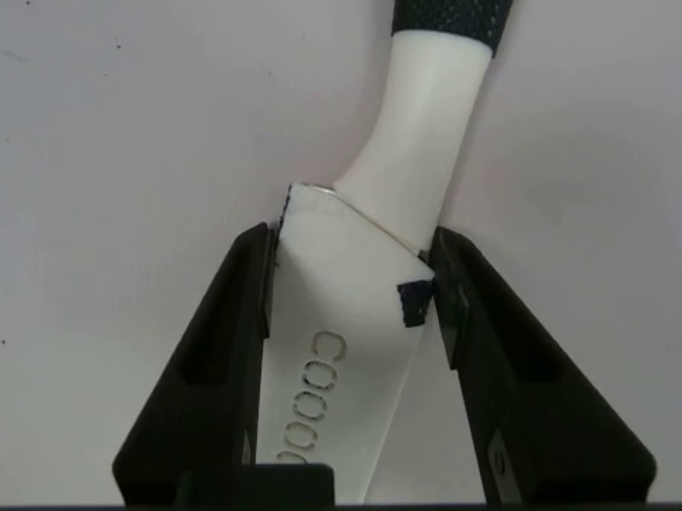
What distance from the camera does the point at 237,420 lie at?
0.072 meters

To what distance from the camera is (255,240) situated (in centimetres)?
11.4

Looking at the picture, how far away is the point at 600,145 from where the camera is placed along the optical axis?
0.391 ft

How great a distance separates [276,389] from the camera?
134mm

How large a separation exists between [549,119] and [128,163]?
0.371ft

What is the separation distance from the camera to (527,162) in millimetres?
124

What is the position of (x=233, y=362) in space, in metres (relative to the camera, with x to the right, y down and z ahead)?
(-0.019, 0.019, 0.081)

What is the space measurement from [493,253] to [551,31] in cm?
5.7

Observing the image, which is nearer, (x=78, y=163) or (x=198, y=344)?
(x=198, y=344)

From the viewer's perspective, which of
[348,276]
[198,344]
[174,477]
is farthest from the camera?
[348,276]

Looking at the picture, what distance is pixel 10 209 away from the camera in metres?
0.137

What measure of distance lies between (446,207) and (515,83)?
36mm

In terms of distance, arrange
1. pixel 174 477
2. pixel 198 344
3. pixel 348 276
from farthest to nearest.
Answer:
pixel 348 276
pixel 198 344
pixel 174 477

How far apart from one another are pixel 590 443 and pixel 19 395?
0.592 ft

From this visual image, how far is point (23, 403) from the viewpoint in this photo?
0.163 metres

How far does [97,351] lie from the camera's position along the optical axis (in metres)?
0.152

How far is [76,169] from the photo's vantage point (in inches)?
5.13

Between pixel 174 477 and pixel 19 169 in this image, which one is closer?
pixel 174 477

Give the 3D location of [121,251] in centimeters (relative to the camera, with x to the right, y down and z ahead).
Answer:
(-6.7, -0.1, 13.7)

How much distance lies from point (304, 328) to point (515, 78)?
0.274ft

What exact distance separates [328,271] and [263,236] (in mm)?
19

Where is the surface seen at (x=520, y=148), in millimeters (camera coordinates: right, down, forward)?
(46, -28, 123)
